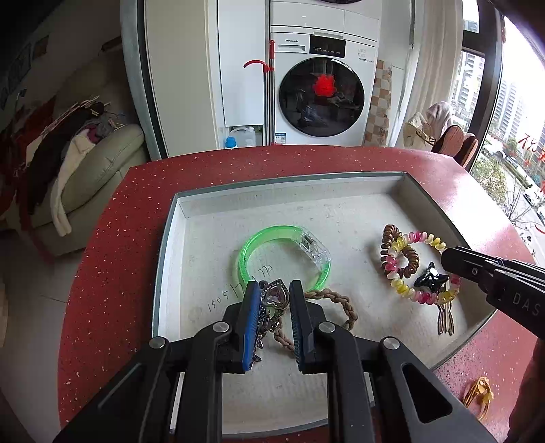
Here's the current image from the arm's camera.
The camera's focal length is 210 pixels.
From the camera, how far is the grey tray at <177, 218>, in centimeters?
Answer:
Approx. 19.3 centimeters
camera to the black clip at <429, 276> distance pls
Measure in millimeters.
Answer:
Approx. 156 millimeters
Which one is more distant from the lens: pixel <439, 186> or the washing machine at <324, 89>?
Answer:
The washing machine at <324, 89>
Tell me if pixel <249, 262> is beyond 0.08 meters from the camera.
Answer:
Yes
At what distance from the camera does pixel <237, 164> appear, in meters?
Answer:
Approx. 0.304 meters
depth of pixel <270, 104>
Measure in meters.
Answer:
Approx. 0.846 meters
